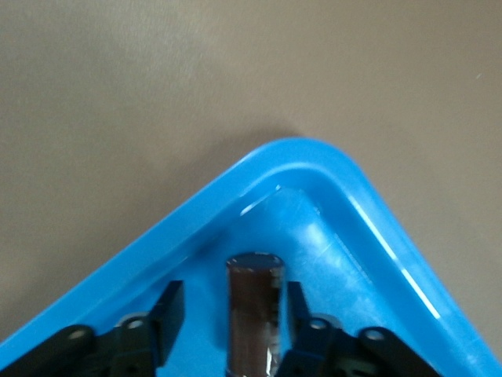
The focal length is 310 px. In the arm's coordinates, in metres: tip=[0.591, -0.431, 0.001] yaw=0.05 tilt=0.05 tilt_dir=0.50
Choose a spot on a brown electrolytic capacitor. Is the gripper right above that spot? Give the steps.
Brown electrolytic capacitor: pixel (255, 272)
Going straight down, the gripper lands at: (234, 306)
Offset right in the picture ~ 0.010 m
Offset up in the picture ~ 0.027 m
Picture right, in the arm's axes = (cos(yaw), sin(yaw)) = (cos(0.05), sin(0.05)) = (0.999, 0.050)
Picture up, in the arm's axes = (-sin(yaw), cos(yaw)) = (-0.050, 0.999)
Move = offset right * picture right + offset up * picture up = 0.010 * (0.999, 0.050) + 0.027 * (-0.050, 0.999) = (0.009, 0.027) m
New position = tip + move = (0.591, -0.431) + (0.009, 0.027) = (0.600, -0.404) m
Length of the move = sqrt(0.009**2 + 0.027**2) = 0.028 m
Lined up (within 0.02 m)? 0.028 >= 0.02, so no
